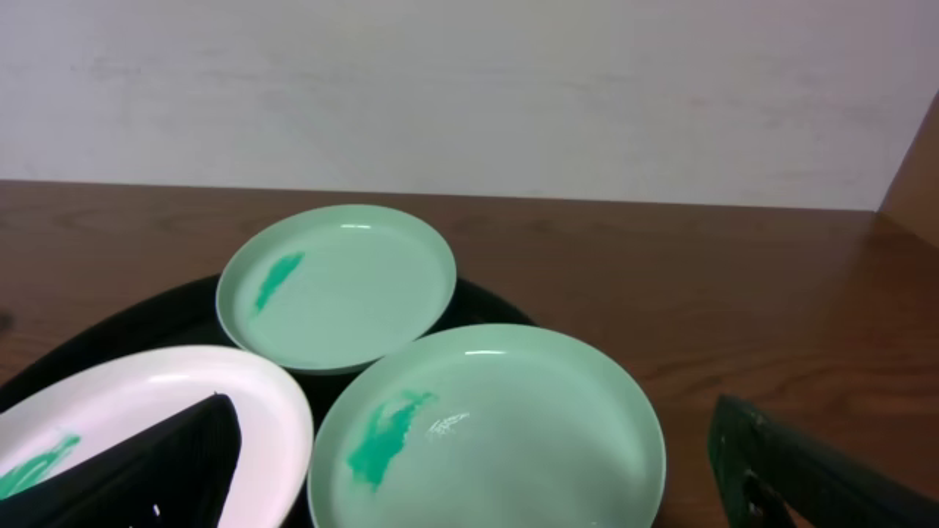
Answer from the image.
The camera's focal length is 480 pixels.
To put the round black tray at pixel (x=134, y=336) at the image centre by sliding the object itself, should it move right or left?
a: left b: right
b
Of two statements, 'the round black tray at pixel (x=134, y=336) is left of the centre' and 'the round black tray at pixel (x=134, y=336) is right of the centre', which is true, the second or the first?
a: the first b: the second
a
